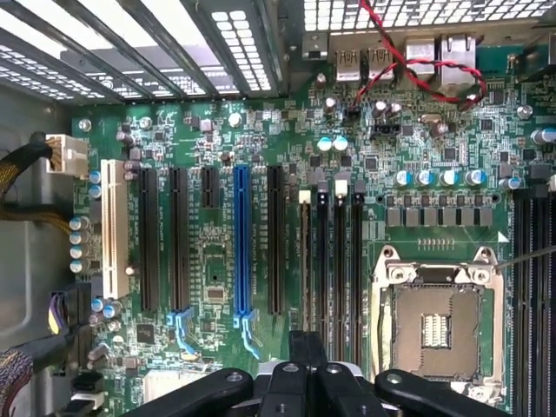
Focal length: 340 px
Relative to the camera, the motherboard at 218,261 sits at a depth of 22 cm.
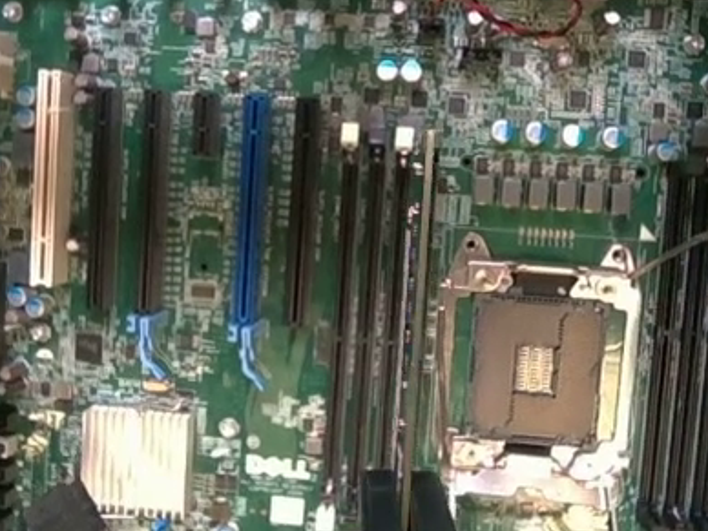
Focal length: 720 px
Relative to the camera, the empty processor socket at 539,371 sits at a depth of 29 cm.
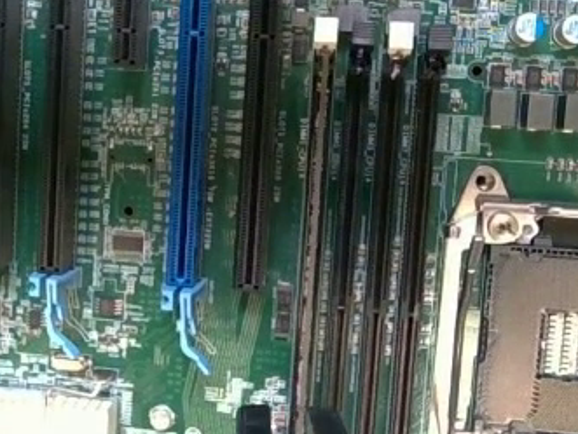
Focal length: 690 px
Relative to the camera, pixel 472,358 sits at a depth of 22 cm.
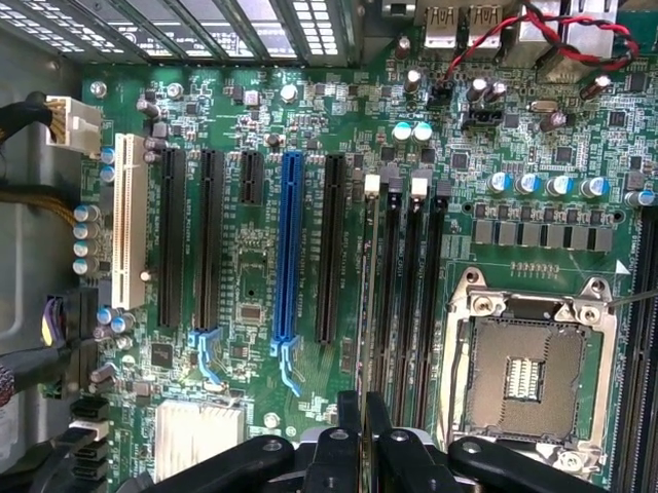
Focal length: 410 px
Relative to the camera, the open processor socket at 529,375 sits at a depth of 19 cm.
